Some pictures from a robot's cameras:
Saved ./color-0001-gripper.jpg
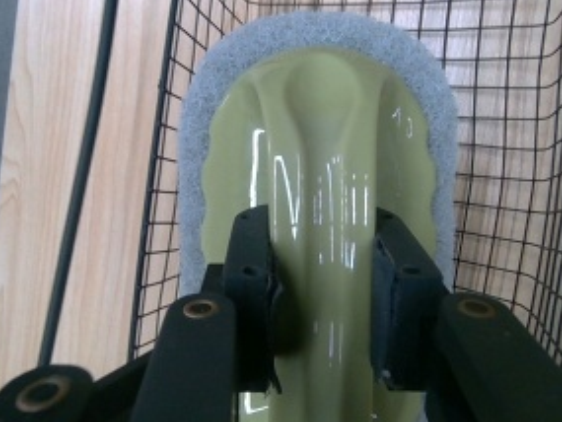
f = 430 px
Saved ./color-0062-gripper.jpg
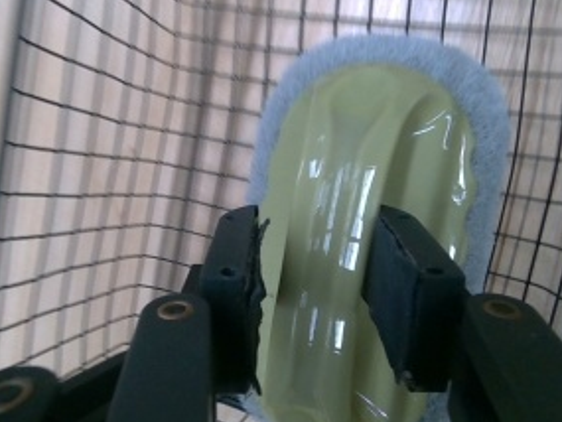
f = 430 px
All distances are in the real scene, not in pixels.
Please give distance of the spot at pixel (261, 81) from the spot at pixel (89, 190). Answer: I get 94mm.
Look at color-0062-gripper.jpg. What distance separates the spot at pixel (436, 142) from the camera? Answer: Roughly 108mm.
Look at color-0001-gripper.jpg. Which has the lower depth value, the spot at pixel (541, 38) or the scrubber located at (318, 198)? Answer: The scrubber located at (318, 198) is nearer the lens.
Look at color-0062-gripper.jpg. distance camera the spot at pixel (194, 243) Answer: 179mm or so.
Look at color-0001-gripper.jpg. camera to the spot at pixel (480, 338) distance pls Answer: Its depth is about 65mm.
